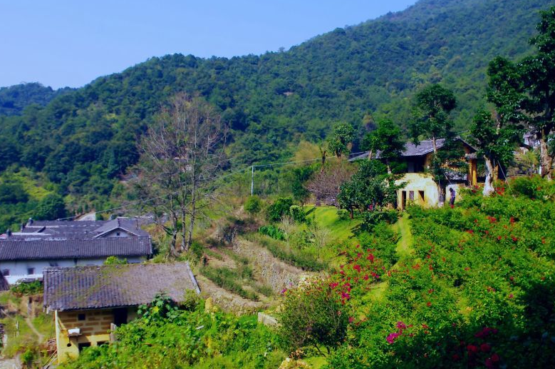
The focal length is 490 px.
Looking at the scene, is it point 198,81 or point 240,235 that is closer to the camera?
point 240,235

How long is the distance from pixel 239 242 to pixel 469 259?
16288 millimetres

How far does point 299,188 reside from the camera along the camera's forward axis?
31220 millimetres

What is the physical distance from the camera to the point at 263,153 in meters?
53.6

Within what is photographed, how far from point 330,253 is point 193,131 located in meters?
11.8

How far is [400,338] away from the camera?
776 cm

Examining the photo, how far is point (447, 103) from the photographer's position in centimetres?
1993

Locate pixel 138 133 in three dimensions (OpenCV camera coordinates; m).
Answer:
(-17.62, -6.51, 64.01)

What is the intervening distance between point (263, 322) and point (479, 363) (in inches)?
301

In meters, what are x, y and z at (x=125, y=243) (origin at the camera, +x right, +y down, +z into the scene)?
(-9.83, 3.86, 32.49)

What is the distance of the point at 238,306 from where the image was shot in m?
16.2

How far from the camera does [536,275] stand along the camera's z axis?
28.6 feet

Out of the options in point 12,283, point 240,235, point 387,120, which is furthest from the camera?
point 12,283

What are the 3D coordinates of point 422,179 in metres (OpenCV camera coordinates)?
(6.75, -0.24, 22.42)

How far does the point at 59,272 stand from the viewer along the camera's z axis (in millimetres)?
15698

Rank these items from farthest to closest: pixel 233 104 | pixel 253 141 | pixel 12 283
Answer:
pixel 233 104
pixel 253 141
pixel 12 283

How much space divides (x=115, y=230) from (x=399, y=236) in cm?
2711

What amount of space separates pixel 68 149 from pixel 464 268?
210 feet

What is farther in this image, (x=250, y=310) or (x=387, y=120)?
(x=387, y=120)

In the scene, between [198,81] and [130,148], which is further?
[198,81]

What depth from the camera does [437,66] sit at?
77.9 m

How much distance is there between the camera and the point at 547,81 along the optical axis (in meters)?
15.4

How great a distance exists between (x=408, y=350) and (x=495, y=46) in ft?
223
